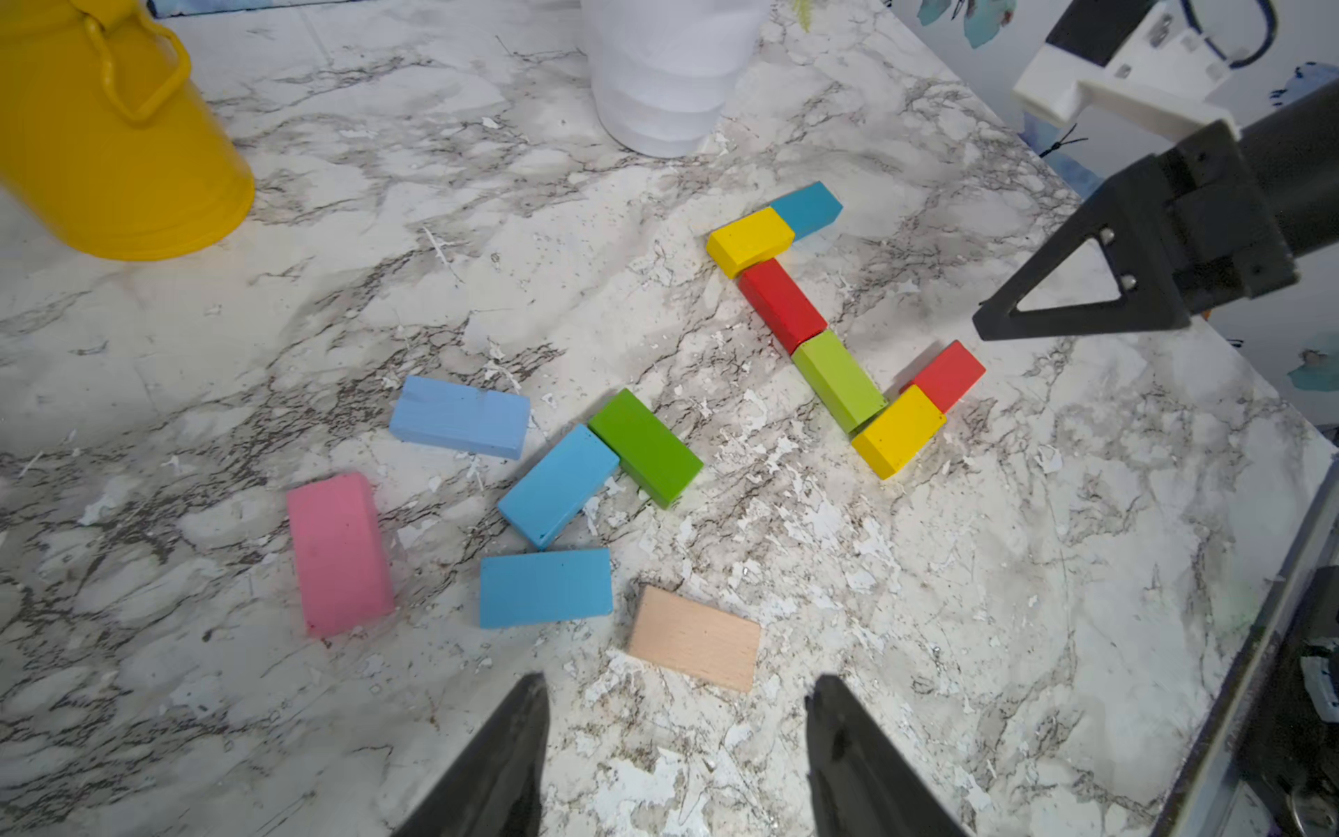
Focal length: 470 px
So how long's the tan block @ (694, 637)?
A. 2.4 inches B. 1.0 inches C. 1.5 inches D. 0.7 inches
A.
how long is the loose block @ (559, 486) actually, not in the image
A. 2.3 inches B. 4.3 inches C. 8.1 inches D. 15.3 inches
A.
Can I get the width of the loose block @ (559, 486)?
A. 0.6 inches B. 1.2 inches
B.
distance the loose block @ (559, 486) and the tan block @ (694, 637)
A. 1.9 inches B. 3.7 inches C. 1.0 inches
B.
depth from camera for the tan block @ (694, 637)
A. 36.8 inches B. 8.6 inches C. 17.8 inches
B.
